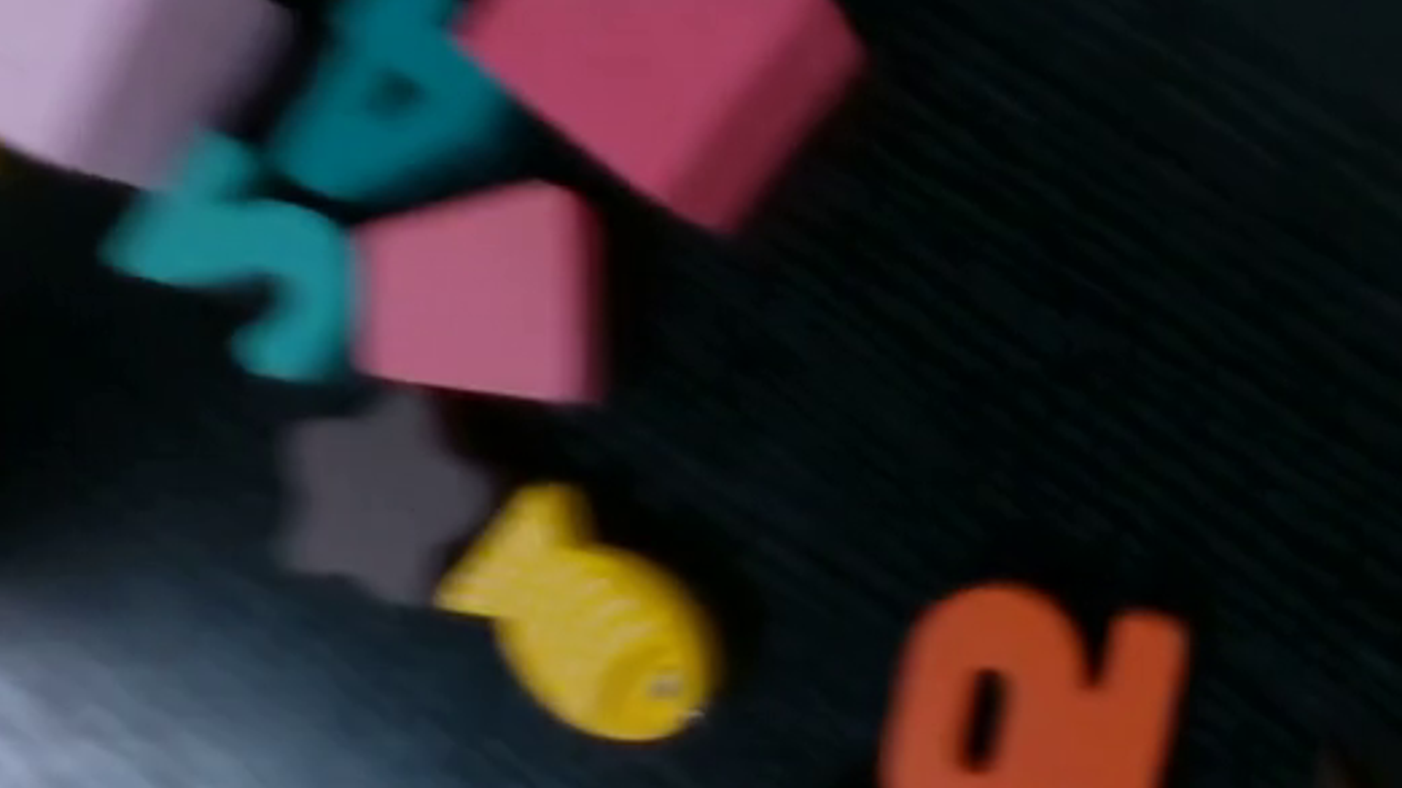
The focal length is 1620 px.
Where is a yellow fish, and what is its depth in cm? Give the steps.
Pixel: (582, 617)
Edges: (483, 529), (694, 717)
Span in the image = √((694 − 483)² + (717 − 529)²) = 283 px
Physical span ≈ 4.7 cm
Distance from the camera = focal length × physical span ÷ span in the image = 1620 × 4.7 ÷ 283 = 26.9 cm
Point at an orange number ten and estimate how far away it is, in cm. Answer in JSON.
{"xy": [1042, 732], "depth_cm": 24.9}
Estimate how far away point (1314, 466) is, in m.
0.246
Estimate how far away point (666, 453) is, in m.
0.271
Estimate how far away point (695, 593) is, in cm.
26.7
